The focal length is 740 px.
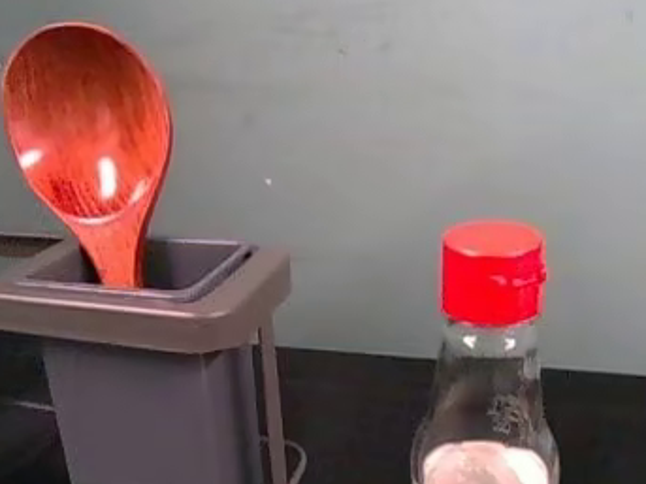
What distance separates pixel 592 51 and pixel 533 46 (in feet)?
0.17

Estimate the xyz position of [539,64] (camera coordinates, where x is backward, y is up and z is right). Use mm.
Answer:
(-720, 167, 203)

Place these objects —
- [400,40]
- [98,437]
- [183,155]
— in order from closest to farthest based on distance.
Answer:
[98,437]
[400,40]
[183,155]

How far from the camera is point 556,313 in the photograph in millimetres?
800

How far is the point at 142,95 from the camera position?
25.3cm

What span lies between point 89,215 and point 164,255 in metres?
0.03

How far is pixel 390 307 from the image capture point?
84.3cm

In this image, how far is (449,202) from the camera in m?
0.79

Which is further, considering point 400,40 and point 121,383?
point 400,40

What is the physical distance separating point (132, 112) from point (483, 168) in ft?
1.83

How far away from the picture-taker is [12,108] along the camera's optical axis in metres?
0.25

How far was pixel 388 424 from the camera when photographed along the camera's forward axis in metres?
0.44

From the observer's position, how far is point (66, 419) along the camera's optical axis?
0.795 feet

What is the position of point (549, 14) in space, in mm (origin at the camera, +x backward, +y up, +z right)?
(-703, 209, 207)

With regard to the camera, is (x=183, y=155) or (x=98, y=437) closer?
(x=98, y=437)

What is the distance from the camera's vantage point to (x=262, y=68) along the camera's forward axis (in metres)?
0.78

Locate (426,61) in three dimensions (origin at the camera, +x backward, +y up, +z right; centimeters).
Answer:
(-74.2, 17.7, 10.0)

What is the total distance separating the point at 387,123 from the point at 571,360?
1.065ft

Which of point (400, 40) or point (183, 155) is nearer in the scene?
point (400, 40)

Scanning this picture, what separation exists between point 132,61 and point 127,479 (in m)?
0.14

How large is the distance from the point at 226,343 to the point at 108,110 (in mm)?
103

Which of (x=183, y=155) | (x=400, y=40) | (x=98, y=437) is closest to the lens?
(x=98, y=437)

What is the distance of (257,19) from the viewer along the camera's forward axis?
0.77 metres
